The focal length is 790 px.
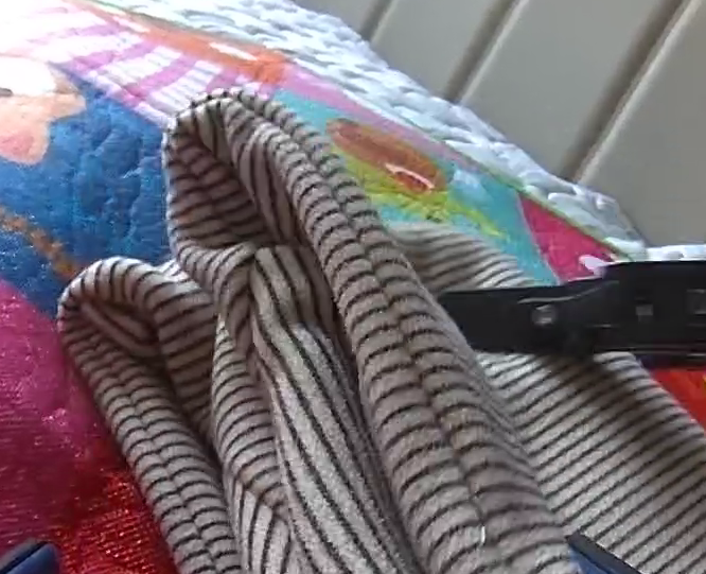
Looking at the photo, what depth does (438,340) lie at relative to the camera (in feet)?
0.48

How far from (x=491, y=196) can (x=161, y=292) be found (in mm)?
426

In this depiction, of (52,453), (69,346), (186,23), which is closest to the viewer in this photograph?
(52,453)

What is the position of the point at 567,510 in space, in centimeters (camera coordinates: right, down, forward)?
(4.6, 4.7, 16.0)

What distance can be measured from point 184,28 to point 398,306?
547mm

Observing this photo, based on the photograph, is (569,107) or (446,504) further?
(569,107)

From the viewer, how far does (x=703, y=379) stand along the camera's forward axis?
0.43 m

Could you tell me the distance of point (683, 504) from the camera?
0.16m

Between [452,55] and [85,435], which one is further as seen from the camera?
[452,55]

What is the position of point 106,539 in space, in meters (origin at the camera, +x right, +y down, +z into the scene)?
(-0.050, 0.051, 0.149)

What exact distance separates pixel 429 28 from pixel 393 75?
0.420 feet

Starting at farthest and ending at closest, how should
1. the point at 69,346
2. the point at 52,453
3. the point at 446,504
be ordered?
1. the point at 69,346
2. the point at 52,453
3. the point at 446,504

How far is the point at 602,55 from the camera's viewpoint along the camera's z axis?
2.642 ft

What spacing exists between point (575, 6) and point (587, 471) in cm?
78.2

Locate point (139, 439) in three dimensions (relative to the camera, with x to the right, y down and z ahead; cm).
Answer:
(-4.5, 3.2, 15.9)

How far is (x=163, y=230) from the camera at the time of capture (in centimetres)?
28.5

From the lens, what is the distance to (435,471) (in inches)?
5.27

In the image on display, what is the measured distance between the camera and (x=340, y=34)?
102.2 cm

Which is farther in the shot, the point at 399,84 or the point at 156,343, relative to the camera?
the point at 399,84

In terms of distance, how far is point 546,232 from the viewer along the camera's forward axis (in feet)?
1.78

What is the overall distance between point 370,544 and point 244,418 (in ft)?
0.12

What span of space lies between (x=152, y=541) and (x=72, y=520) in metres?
0.02

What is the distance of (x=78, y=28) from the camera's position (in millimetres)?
475
